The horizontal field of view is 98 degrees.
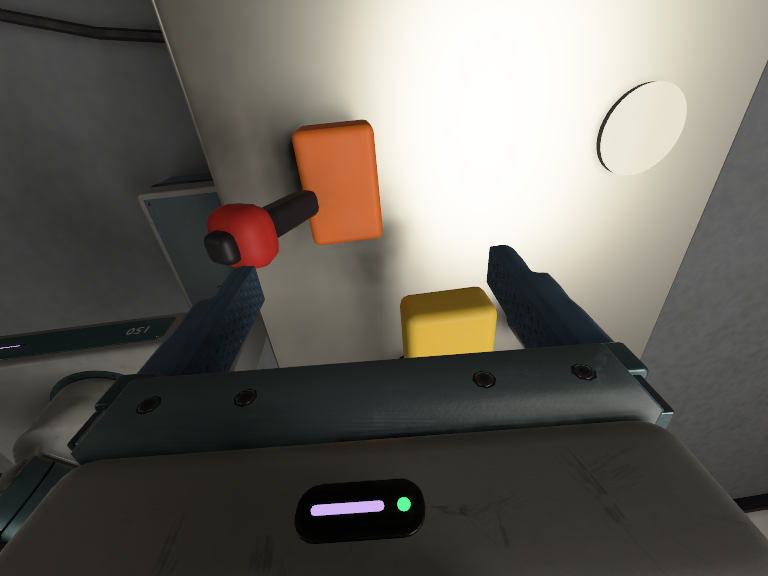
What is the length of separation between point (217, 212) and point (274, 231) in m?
0.041

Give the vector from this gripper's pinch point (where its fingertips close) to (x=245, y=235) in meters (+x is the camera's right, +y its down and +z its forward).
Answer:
(-0.093, -0.030, 0.073)

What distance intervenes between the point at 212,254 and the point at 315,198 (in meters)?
0.113

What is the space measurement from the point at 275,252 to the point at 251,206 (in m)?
0.038

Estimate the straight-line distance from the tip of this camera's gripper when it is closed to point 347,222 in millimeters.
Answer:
216

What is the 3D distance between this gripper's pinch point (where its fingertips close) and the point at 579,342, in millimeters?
94

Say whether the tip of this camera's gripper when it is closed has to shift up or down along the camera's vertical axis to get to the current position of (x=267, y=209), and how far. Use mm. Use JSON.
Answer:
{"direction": "up", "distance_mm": 57}

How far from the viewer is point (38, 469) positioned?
0.387 m

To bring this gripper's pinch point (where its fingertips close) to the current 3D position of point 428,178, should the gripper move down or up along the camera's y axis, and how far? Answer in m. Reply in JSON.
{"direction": "up", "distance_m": 0.137}

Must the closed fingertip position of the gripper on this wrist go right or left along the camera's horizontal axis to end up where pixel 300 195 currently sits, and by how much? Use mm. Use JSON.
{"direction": "left", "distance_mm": 70}

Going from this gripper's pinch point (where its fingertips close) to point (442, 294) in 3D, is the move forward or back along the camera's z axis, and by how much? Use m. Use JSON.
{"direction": "forward", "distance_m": 0.175}

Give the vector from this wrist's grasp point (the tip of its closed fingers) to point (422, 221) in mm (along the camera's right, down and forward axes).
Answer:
(59, -86, 307)

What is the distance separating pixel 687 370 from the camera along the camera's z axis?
2.053 metres

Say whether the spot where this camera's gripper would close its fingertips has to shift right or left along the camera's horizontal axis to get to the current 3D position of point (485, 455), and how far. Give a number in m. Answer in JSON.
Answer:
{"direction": "right", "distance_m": 0.022}

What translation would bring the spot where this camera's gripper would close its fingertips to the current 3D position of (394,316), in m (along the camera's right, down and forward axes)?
(0.022, 0.054, 0.387)

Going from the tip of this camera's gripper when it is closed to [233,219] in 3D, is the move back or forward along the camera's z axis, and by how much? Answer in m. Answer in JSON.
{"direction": "forward", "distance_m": 0.072}

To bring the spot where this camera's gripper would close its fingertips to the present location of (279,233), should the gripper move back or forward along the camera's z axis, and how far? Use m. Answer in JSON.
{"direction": "forward", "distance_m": 0.114}

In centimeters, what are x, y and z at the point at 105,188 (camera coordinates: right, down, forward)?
(-98.5, -35.2, 118.5)

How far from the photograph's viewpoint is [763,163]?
1.400 m

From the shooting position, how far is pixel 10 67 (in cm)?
99.0
